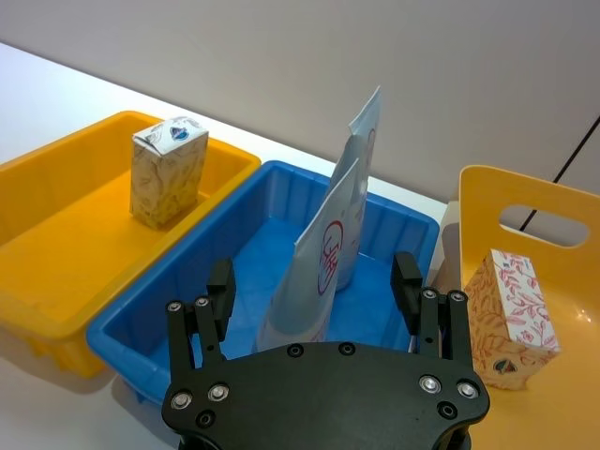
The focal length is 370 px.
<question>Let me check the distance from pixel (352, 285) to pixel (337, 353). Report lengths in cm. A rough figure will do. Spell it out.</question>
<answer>twenty-three centimetres</answer>
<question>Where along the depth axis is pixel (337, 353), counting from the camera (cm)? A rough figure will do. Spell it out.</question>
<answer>twelve centimetres</answer>
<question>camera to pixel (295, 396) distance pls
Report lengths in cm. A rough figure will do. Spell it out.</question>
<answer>ten centimetres</answer>
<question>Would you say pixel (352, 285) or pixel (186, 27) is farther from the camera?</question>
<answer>pixel (186, 27)</answer>
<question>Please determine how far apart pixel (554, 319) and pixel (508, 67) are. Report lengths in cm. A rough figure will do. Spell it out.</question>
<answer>twenty-six centimetres</answer>
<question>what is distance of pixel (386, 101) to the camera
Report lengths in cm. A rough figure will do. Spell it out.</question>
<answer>forty-five centimetres</answer>
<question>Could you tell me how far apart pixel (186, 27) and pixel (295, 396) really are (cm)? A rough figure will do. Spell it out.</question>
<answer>fifty-three centimetres</answer>
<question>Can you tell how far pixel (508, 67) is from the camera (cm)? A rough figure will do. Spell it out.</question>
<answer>thirty-nine centimetres</answer>
